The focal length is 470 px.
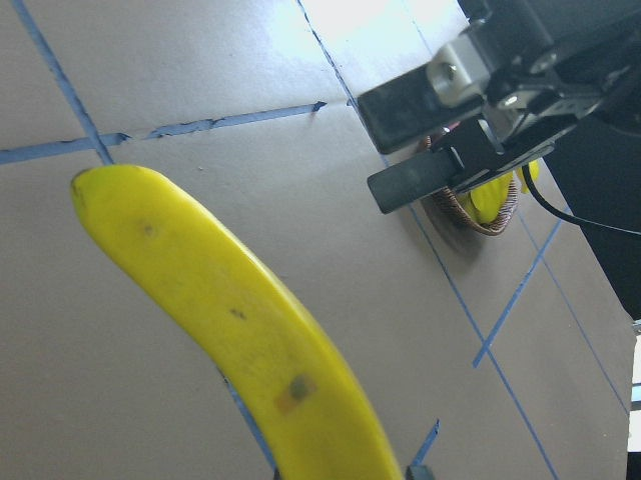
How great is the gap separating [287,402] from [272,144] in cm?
41.1

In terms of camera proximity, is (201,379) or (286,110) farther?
(286,110)

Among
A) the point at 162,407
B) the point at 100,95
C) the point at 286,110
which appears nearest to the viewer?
the point at 162,407

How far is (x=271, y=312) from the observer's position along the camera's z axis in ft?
0.426

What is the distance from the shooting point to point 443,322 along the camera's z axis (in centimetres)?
60.8

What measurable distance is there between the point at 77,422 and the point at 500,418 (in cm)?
52.6

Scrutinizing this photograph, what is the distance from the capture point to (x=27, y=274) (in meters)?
0.293

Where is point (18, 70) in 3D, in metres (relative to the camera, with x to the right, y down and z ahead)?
(-0.221, -0.126, 0.338)

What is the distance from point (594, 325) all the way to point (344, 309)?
2.653 feet

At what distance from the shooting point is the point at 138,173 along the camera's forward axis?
14.4cm

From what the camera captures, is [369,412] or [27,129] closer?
[369,412]

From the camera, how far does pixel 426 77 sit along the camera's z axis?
20.2cm

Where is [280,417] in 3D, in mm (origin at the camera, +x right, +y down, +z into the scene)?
(-11, 47, 126)

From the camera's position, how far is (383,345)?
19.97 inches

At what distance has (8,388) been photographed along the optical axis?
10.42 inches

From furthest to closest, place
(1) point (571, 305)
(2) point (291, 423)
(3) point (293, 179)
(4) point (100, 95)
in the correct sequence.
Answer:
(1) point (571, 305)
(3) point (293, 179)
(4) point (100, 95)
(2) point (291, 423)

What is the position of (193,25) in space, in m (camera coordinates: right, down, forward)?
(-0.133, -0.228, 0.488)

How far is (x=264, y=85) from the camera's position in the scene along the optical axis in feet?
1.753

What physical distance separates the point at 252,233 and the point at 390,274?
20.2 cm

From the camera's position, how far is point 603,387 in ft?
3.049

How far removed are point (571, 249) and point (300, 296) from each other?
92.8cm

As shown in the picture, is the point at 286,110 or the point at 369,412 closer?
the point at 369,412

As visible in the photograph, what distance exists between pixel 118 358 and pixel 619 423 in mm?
989
